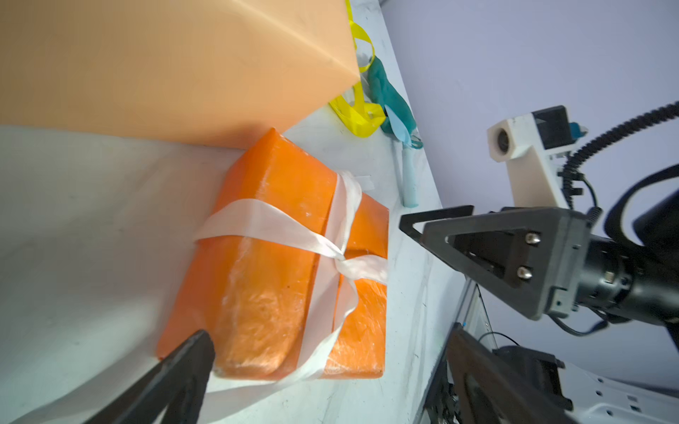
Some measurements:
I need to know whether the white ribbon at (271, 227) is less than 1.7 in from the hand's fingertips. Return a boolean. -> False
